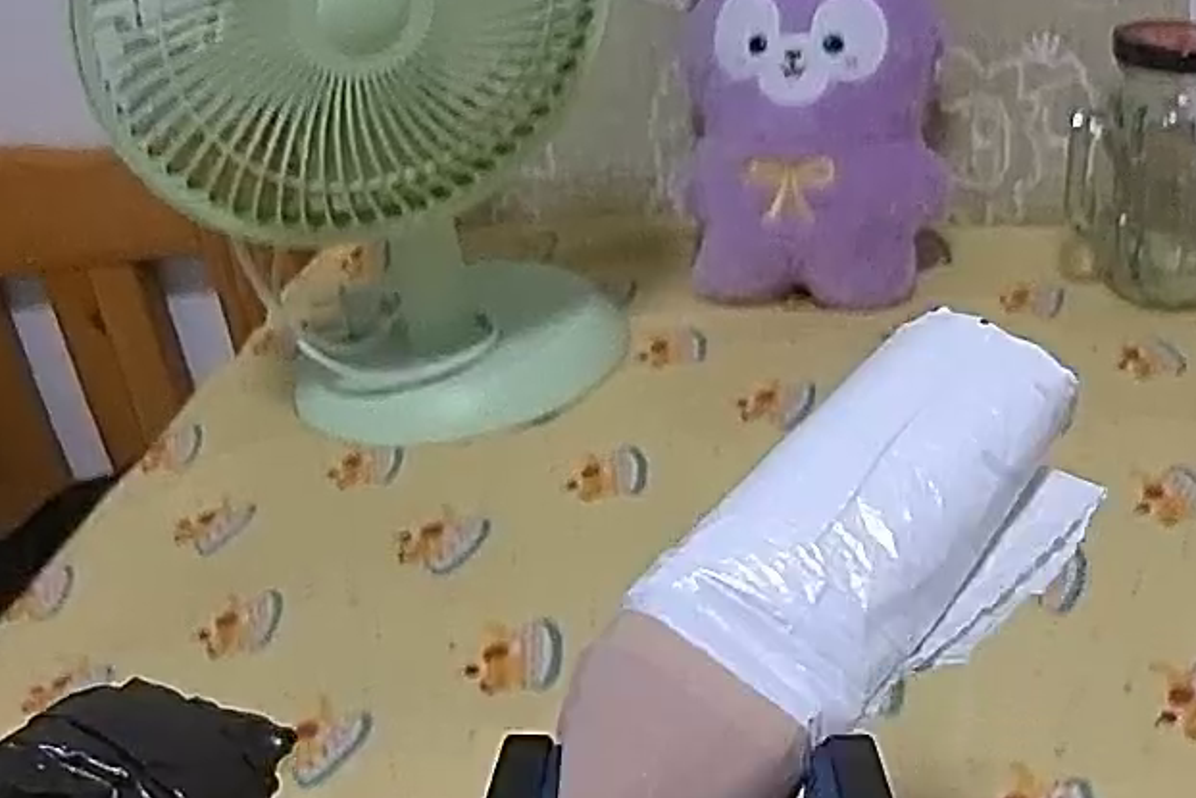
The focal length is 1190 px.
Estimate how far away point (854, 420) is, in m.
0.14
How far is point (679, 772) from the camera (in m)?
0.12
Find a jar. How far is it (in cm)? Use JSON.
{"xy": [1173, 158], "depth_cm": 53.9}
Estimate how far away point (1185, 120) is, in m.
0.53
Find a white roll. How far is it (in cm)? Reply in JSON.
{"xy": [866, 504], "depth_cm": 13.3}
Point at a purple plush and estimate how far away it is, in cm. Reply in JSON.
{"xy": [818, 120], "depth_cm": 57.4}
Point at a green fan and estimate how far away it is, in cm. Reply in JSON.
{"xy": [347, 24], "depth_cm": 39.5}
